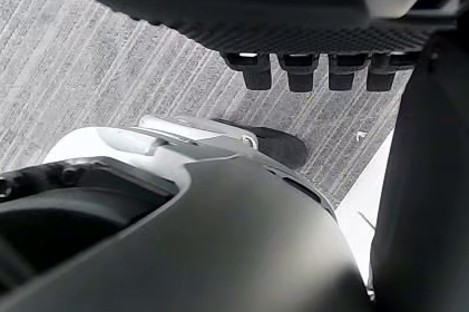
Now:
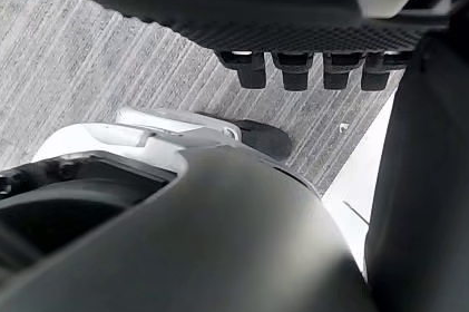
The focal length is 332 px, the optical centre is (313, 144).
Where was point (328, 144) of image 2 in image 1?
[344, 152]
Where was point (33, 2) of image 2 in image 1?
[64, 13]
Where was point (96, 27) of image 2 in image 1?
[120, 36]
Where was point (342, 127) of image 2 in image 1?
[359, 135]
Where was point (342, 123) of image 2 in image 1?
[359, 131]
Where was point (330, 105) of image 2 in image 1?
[347, 112]
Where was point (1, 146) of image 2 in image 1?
[30, 149]
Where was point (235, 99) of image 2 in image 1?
[252, 106]
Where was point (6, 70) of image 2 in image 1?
[37, 78]
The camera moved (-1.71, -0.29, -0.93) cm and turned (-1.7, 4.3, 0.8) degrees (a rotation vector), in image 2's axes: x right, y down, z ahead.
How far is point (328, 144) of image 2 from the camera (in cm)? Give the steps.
Same point in image 1: (344, 152)
Lens distortion: small
Without the rotation = (344, 152) rotated by (1.7, -4.3, -0.8) degrees = (319, 142)
Parallax in x = 319 - 328 = -9 px, too small to triangulate
Depth by eye ≈ 64.5 cm
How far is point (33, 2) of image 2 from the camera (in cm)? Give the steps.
Same point in image 1: (64, 13)
Lens distortion: small
Without the rotation = (64, 13) rotated by (1.7, -4.3, -0.8) degrees = (17, -3)
Parallax in x = 17 - 33 = -16 px
Pixels from centre = 17 - 313 = -296 px
Depth = (focal length · move right - pixels from centre · move ahead) / parallax = (332 · (-1.71) - (-296) · (-0.93)) / (-16) = (-567.72 - 275.28) / (-16) = -843 / (-16) = 52.7 cm
